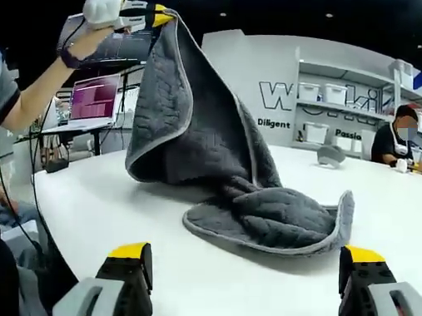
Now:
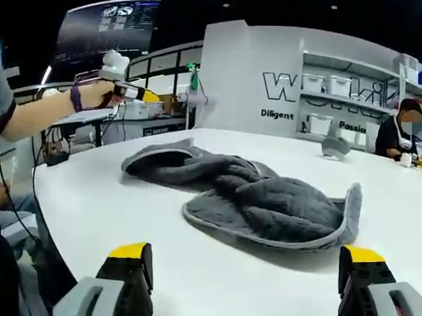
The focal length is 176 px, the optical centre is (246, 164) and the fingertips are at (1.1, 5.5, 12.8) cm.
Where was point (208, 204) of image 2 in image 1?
[207, 213]
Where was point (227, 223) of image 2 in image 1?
[225, 230]
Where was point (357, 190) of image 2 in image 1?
[349, 197]
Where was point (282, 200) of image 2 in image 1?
[276, 209]
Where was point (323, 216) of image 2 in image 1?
[316, 223]
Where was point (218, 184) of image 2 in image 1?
[216, 194]
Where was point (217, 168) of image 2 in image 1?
[215, 179]
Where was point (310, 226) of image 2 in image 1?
[304, 233]
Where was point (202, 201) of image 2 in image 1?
[201, 210]
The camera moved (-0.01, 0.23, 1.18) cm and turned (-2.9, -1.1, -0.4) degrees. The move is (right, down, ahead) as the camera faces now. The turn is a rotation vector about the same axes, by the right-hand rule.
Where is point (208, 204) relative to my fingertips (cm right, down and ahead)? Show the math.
Same point in image 1: (207, 213)
Lens distortion: small
Corrected for the turn = (207, 213) rotated by (2.9, 1.1, 0.4) degrees = (211, 203)
Shift in x = 211 − 208 = 3 px, too small to triangulate
Depth ≈ 23.4 cm
Right of the camera ≈ -5.2 cm
Down from the camera ≈ 5.5 cm
From the fingertips = (right, down, depth) − fingertips = (-5.2, 5.5, 23.4) − (1.1, 5.5, 12.8) = (-6.3, 0.0, 10.6) cm
If I closed now, would that point be between the fingertips? no
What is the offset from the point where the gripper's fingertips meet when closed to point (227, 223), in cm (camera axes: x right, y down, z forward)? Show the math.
Same point in image 1: (225, 230)
Lens distortion: small
Corrected for the turn = (225, 230) rotated by (2.9, 1.1, 0.4) degrees = (228, 220)
Shift in y = 220 − 223 = -3 px, too small to triangulate
Depth ≈ 20.0 cm
Right of the camera ≈ -2.2 cm
Down from the camera ≈ 7.0 cm
From the fingertips = (right, down, depth) − fingertips = (-2.2, 7.0, 20.0) − (1.1, 5.5, 12.8) = (-3.3, 1.5, 7.2) cm
If I closed now, would that point be between the fingertips? no
